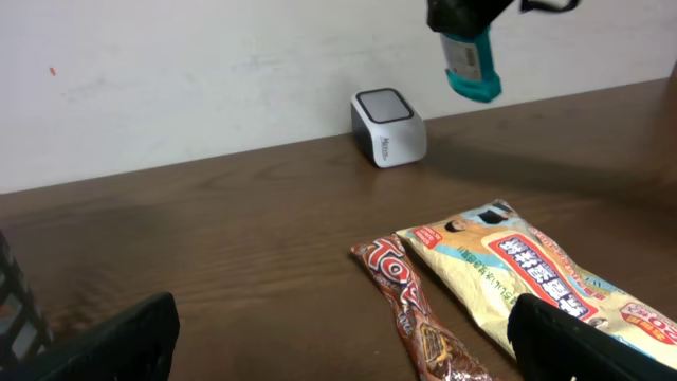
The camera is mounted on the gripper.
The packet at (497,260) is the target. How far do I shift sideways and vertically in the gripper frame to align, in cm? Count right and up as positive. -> 13.0, -10.4
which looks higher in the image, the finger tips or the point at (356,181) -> The point at (356,181)
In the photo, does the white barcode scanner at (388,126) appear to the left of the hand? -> No
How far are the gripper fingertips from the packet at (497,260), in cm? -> 22.9
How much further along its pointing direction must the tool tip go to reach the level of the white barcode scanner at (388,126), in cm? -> 41.7
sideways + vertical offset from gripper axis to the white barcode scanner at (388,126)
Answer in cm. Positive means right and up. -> 6.8, -6.2
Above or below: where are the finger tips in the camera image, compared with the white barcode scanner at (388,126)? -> Below
